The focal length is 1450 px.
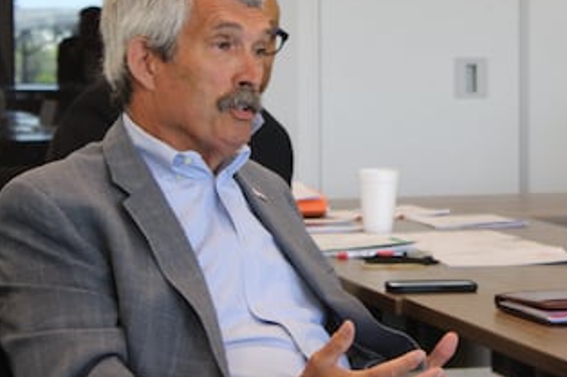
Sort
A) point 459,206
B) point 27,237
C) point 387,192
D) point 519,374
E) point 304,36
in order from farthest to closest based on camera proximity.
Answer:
point 304,36 → point 459,206 → point 387,192 → point 519,374 → point 27,237

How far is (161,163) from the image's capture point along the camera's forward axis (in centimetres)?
229

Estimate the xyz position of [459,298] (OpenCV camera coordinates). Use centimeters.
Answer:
(29, 18, 241)

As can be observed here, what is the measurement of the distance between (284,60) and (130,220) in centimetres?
289

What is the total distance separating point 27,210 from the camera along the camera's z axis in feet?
6.65

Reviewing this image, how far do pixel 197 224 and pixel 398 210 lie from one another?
5.22 ft

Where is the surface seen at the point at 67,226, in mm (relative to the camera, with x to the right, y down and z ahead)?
(-299, 52, 2021)

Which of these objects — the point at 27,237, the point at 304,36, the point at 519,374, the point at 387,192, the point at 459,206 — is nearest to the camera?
the point at 27,237

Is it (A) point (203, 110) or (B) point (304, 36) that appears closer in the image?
(A) point (203, 110)

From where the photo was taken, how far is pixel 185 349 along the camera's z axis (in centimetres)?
202

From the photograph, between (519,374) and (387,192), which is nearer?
(519,374)

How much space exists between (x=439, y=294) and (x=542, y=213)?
1.38 m

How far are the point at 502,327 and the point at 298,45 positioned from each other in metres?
2.91

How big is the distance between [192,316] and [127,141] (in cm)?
35

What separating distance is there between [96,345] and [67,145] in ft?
3.61

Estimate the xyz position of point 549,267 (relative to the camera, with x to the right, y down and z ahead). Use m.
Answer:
(0.50, 0.15, 2.72)

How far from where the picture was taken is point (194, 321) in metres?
2.03

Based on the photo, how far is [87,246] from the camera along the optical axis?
2.02 m

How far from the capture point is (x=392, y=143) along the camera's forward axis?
5.12m

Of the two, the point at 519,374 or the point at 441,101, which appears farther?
the point at 441,101

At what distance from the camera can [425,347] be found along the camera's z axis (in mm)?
2831

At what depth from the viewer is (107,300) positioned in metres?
2.01

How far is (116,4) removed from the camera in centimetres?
235
